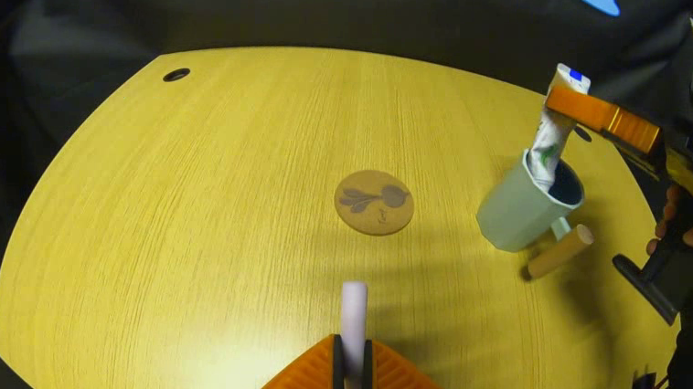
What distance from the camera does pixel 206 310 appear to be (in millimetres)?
215

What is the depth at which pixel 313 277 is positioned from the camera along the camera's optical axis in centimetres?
24.8

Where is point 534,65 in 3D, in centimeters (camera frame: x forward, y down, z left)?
(51.0, -35.5, -42.1)

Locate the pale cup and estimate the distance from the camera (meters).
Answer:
(527,212), 0.231 meters

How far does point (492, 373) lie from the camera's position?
0.196 metres

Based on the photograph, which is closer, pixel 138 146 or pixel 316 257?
pixel 316 257

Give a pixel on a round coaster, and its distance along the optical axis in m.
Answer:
(374, 204), 0.306 m

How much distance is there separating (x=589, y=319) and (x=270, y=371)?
1.175 ft

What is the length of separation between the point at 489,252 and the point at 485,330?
94mm

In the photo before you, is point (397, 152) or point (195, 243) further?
point (397, 152)

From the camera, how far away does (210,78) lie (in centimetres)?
46.4

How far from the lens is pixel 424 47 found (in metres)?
0.541

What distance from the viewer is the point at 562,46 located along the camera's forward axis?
43.3 centimetres

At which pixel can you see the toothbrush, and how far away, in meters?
(354, 311), 0.130 meters

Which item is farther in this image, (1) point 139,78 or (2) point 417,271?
(1) point 139,78

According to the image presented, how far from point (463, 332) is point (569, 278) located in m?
0.171

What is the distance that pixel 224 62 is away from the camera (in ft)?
1.661

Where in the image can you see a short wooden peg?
(559, 251)

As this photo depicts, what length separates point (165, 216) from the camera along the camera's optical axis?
0.275m

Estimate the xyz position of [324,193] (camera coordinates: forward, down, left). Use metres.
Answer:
(0.313, -0.002, 0.024)

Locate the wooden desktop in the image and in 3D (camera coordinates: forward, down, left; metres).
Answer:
(184, 258), at (0.245, 0.066, 0.158)

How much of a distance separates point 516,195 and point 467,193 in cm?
8.8
